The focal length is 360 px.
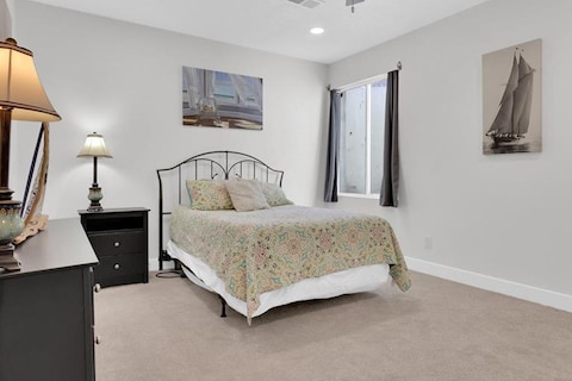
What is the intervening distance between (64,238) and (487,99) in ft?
11.7

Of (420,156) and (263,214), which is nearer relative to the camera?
(263,214)

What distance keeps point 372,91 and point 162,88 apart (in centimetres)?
270

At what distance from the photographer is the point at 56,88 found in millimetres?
3452

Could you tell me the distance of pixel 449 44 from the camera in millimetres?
3646

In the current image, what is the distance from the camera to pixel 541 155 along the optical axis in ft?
9.82

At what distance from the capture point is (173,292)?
3.29 meters

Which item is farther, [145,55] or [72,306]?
[145,55]

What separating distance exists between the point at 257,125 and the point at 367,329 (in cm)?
295

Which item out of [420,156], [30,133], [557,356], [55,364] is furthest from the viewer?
[420,156]

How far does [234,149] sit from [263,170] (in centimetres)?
51

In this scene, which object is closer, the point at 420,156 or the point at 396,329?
the point at 396,329

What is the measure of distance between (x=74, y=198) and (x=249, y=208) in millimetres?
1762

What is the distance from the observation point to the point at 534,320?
267 cm

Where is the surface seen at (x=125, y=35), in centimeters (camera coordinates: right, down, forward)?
(-172, -168, 376)

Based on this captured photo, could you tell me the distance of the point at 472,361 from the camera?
6.86 ft

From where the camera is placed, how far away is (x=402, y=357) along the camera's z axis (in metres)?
2.14

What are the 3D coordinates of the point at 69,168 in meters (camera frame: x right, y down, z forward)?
(-2.17, -0.23, 3.57)

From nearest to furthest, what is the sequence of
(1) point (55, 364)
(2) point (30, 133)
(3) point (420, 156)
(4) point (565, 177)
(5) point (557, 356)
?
(1) point (55, 364)
(5) point (557, 356)
(4) point (565, 177)
(2) point (30, 133)
(3) point (420, 156)

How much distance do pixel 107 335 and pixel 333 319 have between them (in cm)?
156

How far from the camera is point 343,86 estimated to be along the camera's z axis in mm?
5002

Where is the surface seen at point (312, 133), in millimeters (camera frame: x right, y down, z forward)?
(396, -837, 5183)

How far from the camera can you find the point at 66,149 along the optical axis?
3.54m
